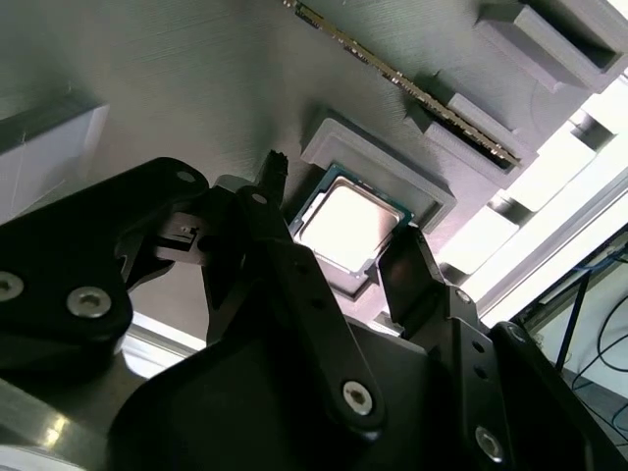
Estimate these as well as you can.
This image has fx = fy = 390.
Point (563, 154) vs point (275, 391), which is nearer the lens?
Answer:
point (275, 391)
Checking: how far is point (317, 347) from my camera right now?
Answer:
It's roughly 69 mm from the lens.
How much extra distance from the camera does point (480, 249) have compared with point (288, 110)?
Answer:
Depth difference is 37 mm.
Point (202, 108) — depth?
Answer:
The depth is 138 mm.
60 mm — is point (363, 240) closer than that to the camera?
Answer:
no
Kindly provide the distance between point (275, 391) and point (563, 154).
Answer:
Approximately 147 mm.
